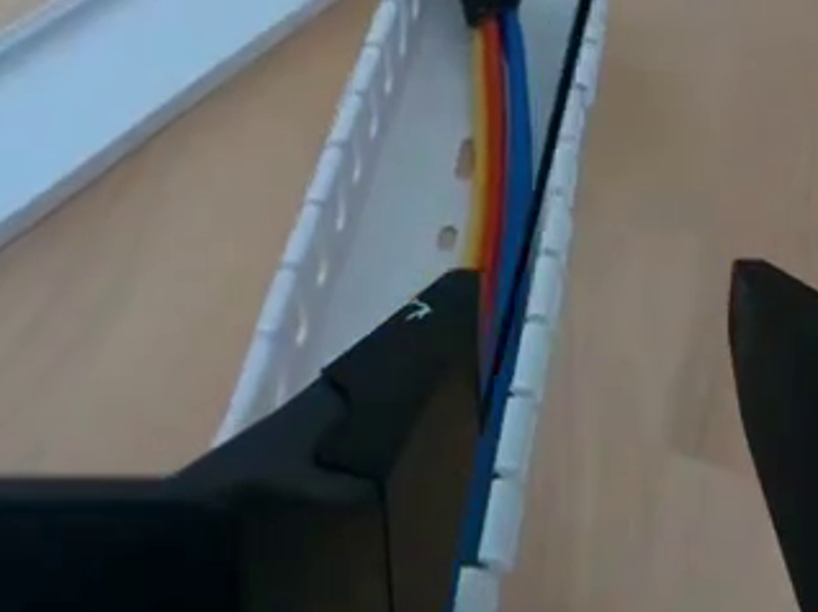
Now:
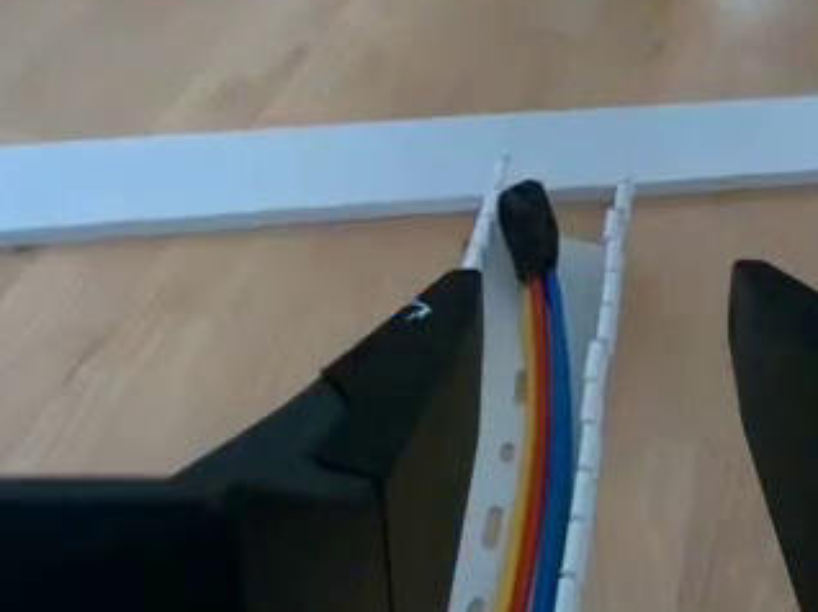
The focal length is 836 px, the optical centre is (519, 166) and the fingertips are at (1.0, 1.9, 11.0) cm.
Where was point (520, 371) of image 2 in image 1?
[465, 142]
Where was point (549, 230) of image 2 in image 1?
out of view
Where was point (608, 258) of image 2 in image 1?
[586, 25]
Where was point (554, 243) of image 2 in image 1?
out of view
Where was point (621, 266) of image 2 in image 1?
[600, 35]
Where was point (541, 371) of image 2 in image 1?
[494, 139]
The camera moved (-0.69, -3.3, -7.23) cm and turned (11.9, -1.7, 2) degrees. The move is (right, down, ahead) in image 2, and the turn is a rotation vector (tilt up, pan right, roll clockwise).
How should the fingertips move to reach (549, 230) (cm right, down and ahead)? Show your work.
Match in image 1: out of view, so can't triangulate
Depth ≈ 31.8 cm
Right of the camera = (x − centre x) × depth / focal length = (549 − 519) × 31.8 / 836 = 1.1 cm
Down from the camera = (y − centre y) × depth / focal length = (230 − 166) × 31.8 / 836 = 2.4 cm
Offset = (right, down, depth) − fingertips = (1.1, 2.4, 31.8) − (1.0, 1.9, 11.0) = (0.1, 0.5, 20.8) cm
Between the fingers? no
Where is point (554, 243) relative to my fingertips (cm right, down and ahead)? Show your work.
Match in image 1: out of view, so can't triangulate
Depth ≈ 31.9 cm
Right of the camera = (x − centre x) × depth / focal length = (554 − 519) × 31.9 / 836 = 1.3 cm
Down from the camera = (y − centre y) × depth / focal length = (243 − 166) × 31.9 / 836 = 2.9 cm
Offset = (right, down, depth) − fingertips = (1.3, 2.9, 31.9) − (1.0, 1.9, 11.0) = (0.3, 1.0, 20.9) cm
Between the fingers? no
